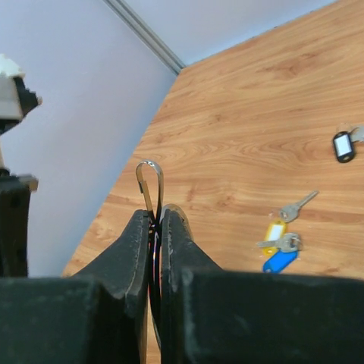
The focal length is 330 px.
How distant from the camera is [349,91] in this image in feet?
1.517

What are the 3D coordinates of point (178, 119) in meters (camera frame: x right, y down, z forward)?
(-0.010, -0.151, 0.790)

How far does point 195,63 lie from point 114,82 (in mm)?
234

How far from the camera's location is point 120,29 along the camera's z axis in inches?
35.34

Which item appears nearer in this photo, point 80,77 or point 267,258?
point 267,258

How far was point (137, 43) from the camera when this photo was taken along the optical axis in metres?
0.930

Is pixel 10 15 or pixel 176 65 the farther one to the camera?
pixel 176 65

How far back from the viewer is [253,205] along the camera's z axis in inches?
18.19

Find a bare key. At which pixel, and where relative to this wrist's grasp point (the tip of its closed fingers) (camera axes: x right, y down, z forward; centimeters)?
(298, 205), offset (15.9, 1.2, 25.9)

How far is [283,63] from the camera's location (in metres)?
0.612

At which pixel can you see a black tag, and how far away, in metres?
(343, 146), 0.412 metres

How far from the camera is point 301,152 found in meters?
0.458

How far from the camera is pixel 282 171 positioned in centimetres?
46.1

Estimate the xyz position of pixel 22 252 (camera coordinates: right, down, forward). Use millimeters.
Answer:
(-93, 41, 182)

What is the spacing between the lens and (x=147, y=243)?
0.337 feet

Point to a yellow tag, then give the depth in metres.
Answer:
(274, 230), 0.410 metres

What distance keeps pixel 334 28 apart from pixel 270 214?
1.182ft

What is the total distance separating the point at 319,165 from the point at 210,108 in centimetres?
33.7

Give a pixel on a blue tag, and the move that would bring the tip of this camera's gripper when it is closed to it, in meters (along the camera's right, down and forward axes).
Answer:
(279,262), offset (0.128, 0.074, 0.232)

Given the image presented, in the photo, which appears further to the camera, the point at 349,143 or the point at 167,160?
the point at 167,160

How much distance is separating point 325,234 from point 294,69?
334mm
